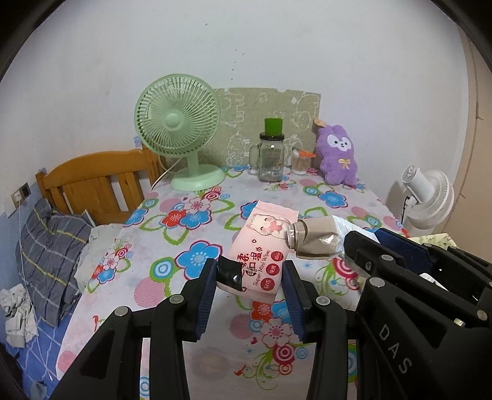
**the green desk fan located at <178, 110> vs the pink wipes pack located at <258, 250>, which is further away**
the green desk fan

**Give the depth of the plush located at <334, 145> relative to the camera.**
53.2 centimetres

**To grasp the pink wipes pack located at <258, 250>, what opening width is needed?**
3.7 centimetres

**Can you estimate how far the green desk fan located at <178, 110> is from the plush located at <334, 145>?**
46.5 centimetres

